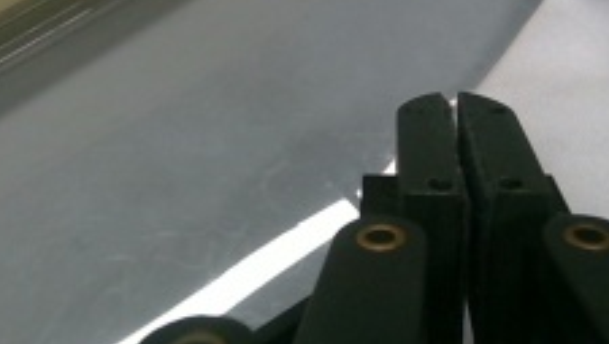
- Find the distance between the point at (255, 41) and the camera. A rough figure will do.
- The z-distance from the camera to the point at (255, 41) is 142 millimeters.
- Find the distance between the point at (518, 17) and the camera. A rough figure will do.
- The z-distance from the camera to the point at (518, 17) is 134 millimeters.
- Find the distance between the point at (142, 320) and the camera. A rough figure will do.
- The z-distance from the camera to the point at (142, 320) is 123 millimeters.
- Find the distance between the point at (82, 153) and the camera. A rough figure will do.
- The z-distance from the camera to the point at (82, 153) is 139 millimeters.
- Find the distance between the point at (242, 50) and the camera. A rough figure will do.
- The z-distance from the camera to the point at (242, 50) is 142 millimeters.
